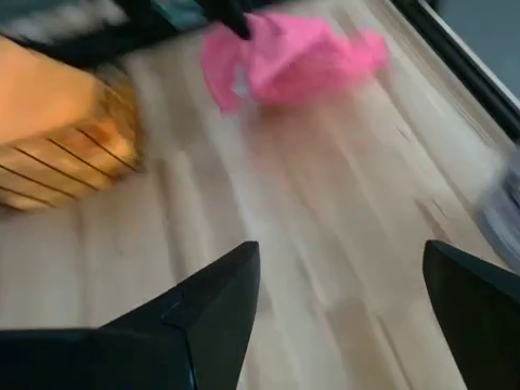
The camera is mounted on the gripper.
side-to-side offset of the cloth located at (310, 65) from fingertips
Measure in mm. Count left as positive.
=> 13
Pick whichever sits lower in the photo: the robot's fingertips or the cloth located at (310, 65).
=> the robot's fingertips
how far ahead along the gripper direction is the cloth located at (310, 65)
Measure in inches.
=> 13.0
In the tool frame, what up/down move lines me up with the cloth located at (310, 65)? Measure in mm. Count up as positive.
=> 54
